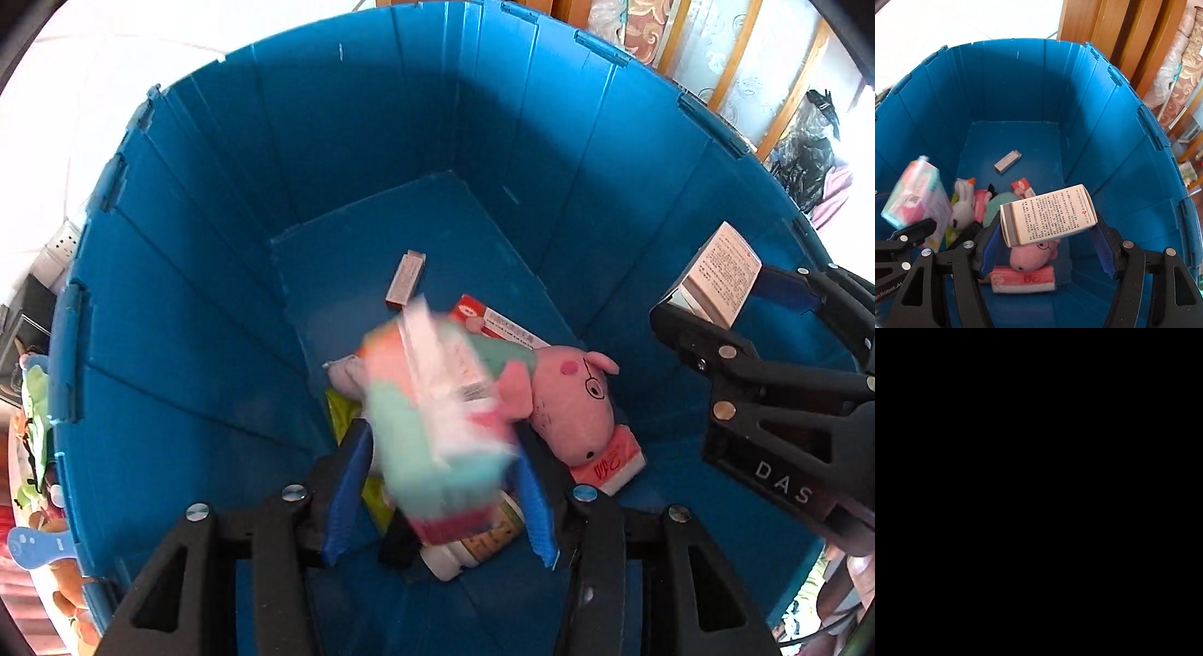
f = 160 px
### What is the depth value of the small grey box seen at (1008, 161) in centimeters? A rough figure will do.
42 centimetres.

### Tell me the distance from the viewpoint to the white medicine box seen at (1049, 214). I need it in centimeters. A rough figure will do.
9 centimetres.

### What's the distance between the red-white box seen at (1024, 188) and the pink pack seen at (1024, 280) in centimeters? A rough figure will do.
21 centimetres.

